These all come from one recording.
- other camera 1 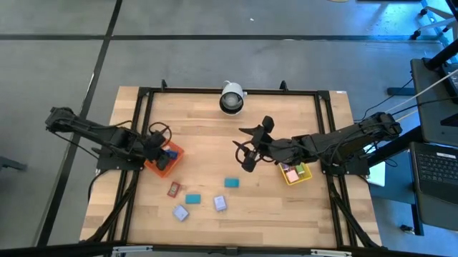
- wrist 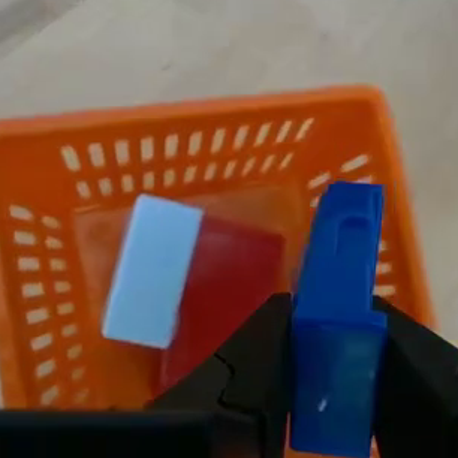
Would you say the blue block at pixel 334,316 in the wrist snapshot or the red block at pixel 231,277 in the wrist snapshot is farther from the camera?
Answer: red block
